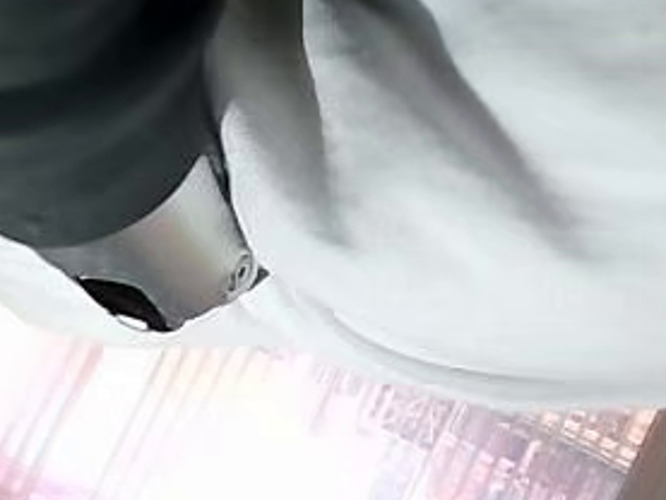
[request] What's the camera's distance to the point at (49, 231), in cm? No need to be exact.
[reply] 9 cm from the camera.
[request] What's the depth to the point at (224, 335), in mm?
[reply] 128 mm from the camera.
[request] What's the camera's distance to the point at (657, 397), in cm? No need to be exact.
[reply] Its depth is about 11 cm.
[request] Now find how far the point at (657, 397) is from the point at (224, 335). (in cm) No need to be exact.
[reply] 7 cm
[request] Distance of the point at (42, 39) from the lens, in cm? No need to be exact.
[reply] Somewhere near 7 cm.
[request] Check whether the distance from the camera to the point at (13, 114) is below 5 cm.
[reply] no
